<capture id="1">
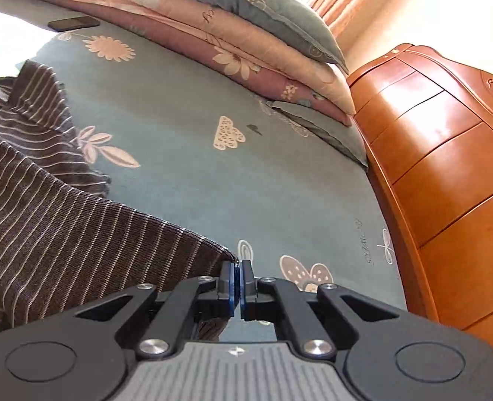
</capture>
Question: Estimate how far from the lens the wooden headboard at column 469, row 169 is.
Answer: 56.8 centimeters.

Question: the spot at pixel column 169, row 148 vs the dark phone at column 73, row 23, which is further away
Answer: The dark phone at column 73, row 23.

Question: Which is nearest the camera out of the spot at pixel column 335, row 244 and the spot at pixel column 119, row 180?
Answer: The spot at pixel column 119, row 180.

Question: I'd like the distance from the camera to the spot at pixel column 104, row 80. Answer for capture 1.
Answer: 46.6 centimeters.

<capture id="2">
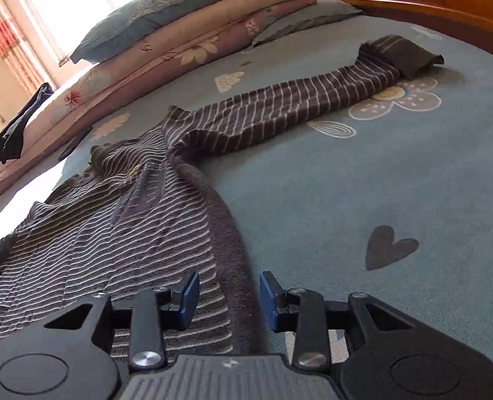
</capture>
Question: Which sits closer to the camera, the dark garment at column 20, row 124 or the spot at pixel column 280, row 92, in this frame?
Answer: The spot at pixel column 280, row 92.

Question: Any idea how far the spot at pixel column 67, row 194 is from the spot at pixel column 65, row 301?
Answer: 31.8 centimeters.

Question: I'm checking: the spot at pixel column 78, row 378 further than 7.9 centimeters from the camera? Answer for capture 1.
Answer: No.

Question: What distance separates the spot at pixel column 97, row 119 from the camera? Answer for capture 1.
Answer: 38.7 centimeters.

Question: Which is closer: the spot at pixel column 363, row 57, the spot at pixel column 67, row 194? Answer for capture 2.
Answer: The spot at pixel column 363, row 57.

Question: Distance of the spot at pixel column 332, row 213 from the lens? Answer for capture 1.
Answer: 58.6 centimeters.

